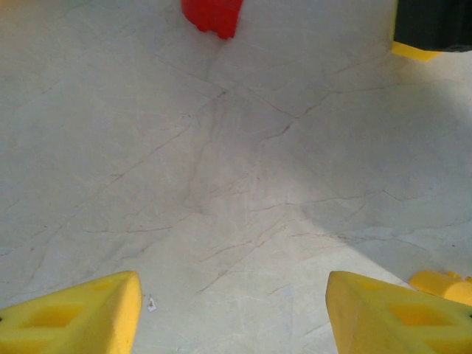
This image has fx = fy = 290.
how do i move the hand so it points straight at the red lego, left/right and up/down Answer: 1.0 centimeters to the left / 8.5 centimeters up
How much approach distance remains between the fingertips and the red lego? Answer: about 15.7 centimeters
